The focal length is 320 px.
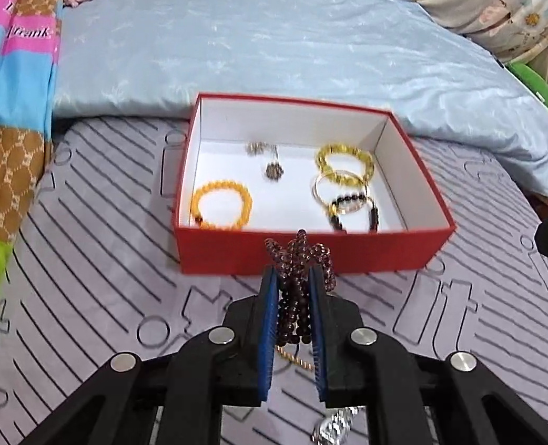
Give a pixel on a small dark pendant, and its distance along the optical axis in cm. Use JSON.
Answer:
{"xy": [272, 170], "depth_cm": 34.2}

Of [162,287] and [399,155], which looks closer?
[162,287]

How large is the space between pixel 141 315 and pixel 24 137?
0.277m

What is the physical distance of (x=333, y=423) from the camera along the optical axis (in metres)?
0.200

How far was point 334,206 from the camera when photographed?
326 millimetres

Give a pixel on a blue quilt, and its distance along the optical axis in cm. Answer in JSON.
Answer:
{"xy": [266, 48], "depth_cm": 48.4}

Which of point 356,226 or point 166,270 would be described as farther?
point 356,226

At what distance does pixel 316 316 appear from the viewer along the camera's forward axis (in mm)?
92

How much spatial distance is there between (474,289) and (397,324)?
10.8cm

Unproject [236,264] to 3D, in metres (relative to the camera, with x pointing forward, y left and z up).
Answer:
(0.252, 0.030, -0.033)

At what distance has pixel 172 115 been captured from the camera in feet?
1.221

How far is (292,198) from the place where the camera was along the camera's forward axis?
13.12 inches

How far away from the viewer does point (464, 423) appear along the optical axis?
1.96 inches

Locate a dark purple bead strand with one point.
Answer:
[300, 285]

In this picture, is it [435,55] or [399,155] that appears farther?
[435,55]

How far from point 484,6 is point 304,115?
1113mm

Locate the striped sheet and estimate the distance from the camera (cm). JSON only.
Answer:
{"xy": [108, 269], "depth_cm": 25.0}

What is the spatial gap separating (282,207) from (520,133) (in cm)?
53.4

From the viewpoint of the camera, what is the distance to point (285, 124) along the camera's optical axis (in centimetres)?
36.2

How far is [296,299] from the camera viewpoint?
0.126 m

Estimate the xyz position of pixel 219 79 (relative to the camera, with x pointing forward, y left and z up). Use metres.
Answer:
(0.398, 0.076, 0.190)

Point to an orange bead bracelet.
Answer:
[222, 206]

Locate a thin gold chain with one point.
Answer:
(292, 356)
